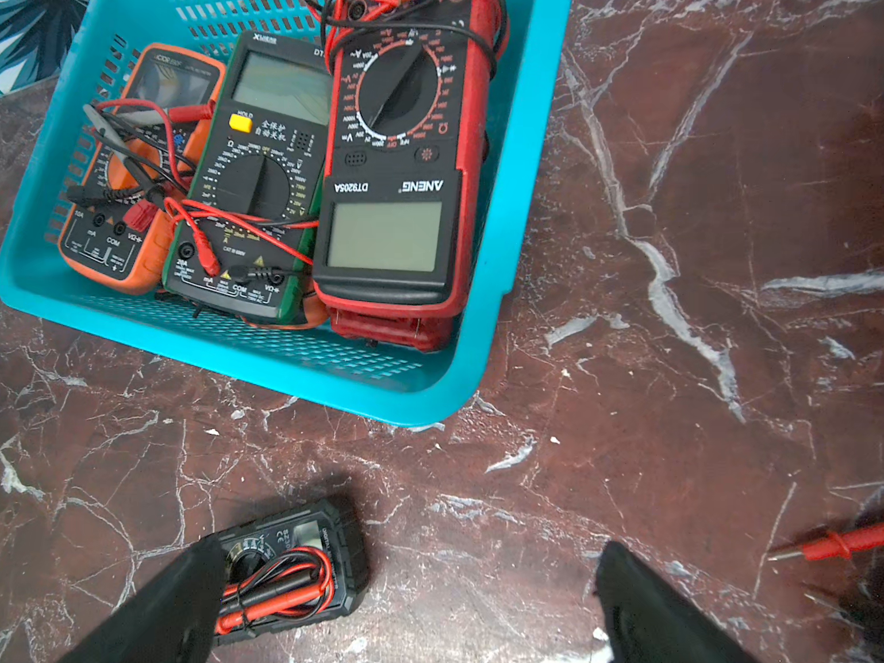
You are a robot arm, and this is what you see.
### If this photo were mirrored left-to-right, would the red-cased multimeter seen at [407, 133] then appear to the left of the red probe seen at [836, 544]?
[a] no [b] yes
a

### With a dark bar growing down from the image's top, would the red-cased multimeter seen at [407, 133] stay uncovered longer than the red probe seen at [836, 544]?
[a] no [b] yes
a

